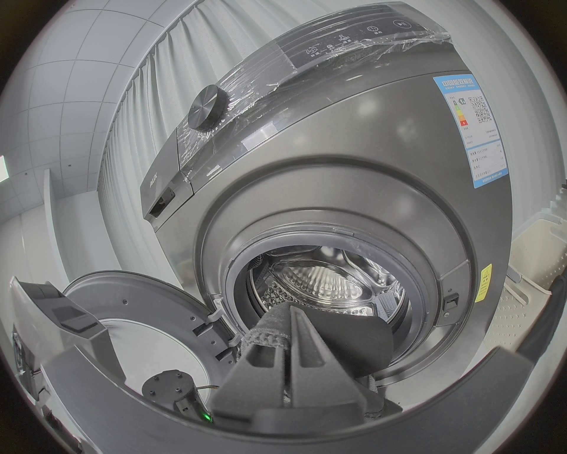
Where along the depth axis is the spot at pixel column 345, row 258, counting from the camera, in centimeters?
45.0 centimeters
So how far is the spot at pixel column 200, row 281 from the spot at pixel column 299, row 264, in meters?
0.336 meters
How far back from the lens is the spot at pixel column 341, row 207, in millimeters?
145 millimeters
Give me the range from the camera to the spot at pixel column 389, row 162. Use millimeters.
110 millimeters
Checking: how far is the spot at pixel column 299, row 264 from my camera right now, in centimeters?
52.5 centimeters
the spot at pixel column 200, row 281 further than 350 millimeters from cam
no
